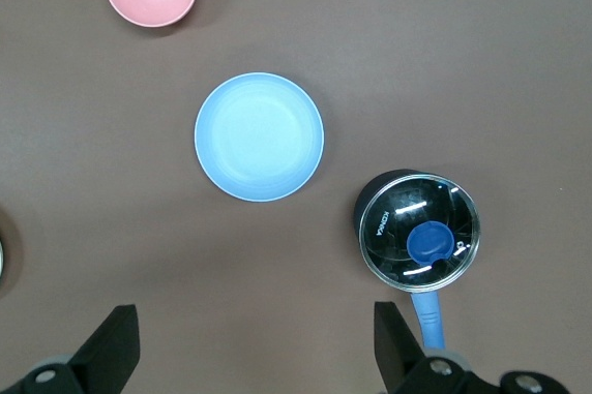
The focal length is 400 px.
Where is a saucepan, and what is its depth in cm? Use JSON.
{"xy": [417, 234], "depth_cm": 53.0}
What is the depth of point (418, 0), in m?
0.611
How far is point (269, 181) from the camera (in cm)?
64.1
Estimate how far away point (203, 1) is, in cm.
61.9
